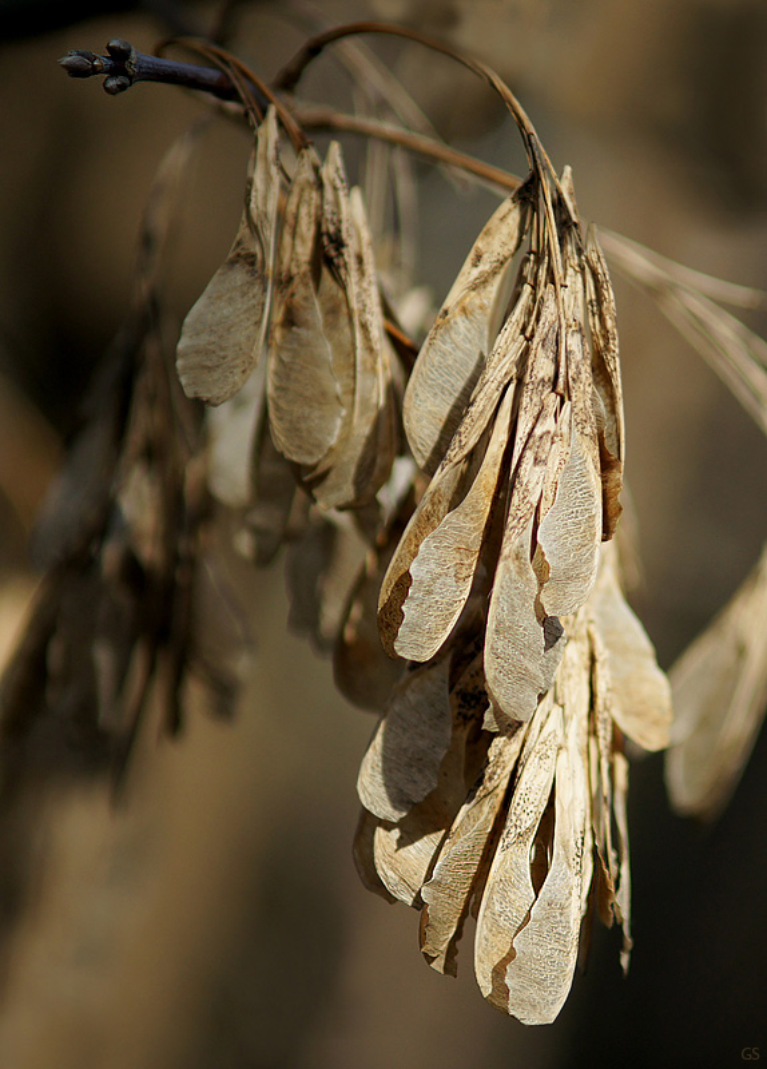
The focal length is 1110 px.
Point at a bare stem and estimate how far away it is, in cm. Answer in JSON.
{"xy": [152, 70], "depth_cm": 13.1}
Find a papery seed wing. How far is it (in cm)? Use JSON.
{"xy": [565, 869], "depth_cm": 12.1}
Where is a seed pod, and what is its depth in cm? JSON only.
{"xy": [235, 289], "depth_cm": 13.2}
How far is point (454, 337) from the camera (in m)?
0.130
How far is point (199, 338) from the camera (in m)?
0.131
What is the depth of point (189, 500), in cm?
18.7
